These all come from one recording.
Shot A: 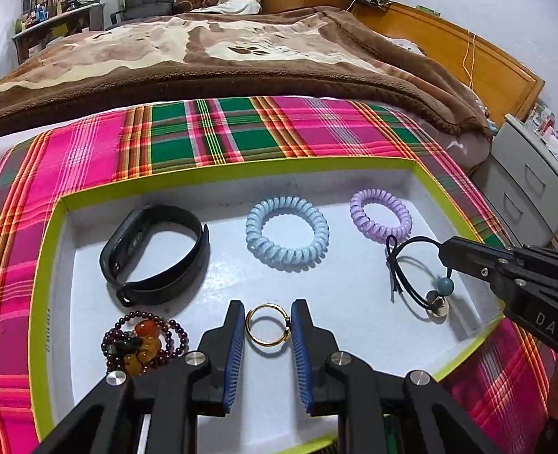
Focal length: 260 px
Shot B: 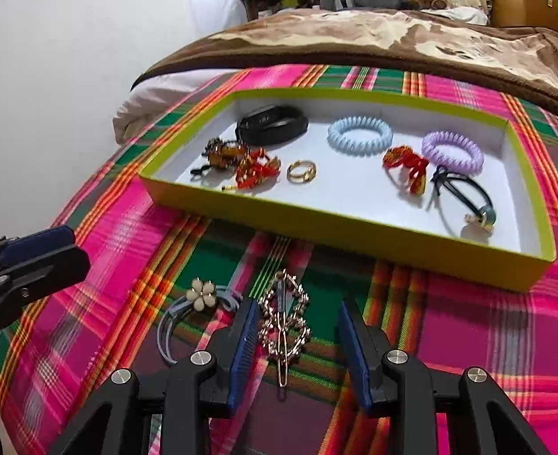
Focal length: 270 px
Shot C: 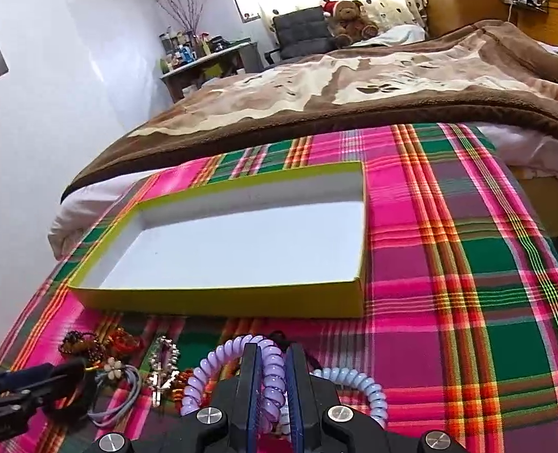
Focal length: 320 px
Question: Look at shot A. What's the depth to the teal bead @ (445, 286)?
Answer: 153 mm

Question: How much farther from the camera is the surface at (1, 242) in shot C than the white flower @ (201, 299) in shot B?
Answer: 900 mm

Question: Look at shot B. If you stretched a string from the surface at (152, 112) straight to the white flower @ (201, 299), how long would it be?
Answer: 685 mm

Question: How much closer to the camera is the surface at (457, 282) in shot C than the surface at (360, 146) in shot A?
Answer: 85 mm

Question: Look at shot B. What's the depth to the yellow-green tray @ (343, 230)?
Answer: 134 mm

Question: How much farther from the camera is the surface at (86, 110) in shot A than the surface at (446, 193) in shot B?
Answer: 145 mm

